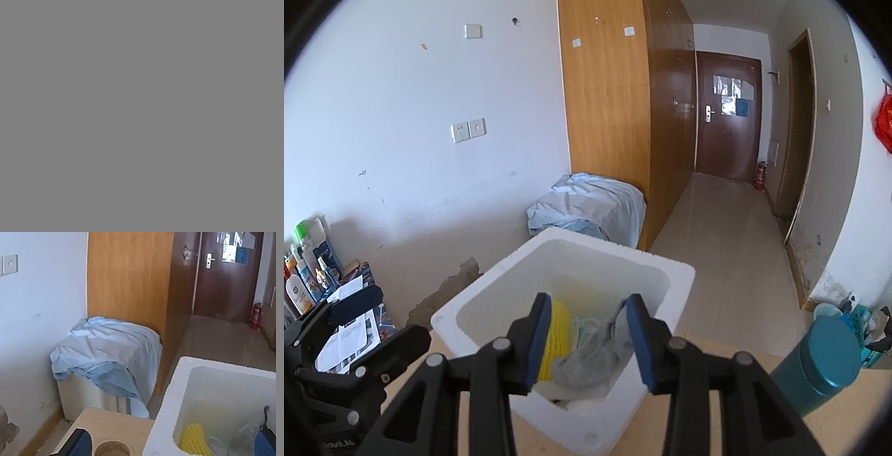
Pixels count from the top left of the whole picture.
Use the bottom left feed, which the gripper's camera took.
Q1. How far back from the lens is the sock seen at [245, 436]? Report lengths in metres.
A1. Roughly 0.270 metres from the viewpoint.

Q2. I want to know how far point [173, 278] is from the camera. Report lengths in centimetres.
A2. The camera is 152.0 centimetres from point [173, 278].

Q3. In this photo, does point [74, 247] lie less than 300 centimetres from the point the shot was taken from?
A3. yes

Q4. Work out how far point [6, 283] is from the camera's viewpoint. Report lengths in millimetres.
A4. The camera is 871 millimetres from point [6, 283].

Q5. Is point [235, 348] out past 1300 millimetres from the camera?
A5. yes

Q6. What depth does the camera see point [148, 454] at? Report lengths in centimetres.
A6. Close to 14.9 centimetres.

